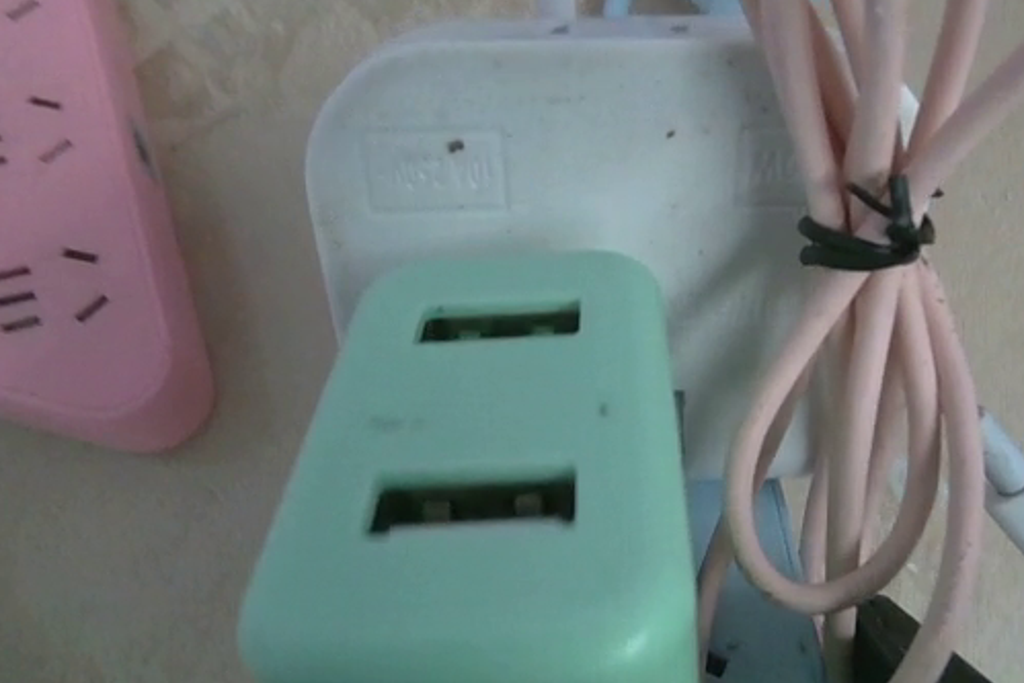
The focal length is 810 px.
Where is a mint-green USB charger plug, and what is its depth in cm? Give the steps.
Position in the image: (470, 614)
Opposite edges: (261, 559), (690, 550)
Size in pixels = sqrt((690 - 261)**2 + (559 - 550)**2) = 429 px
True size ~ 2.8 cm
Depth = focal length * true size / size in pixels = 810 * 2.8 / 429 = 5.3 cm
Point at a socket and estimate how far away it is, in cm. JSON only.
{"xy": [87, 343], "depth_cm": 17.4}
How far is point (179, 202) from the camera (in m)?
0.218
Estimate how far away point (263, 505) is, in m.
0.198
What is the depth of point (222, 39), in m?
0.232
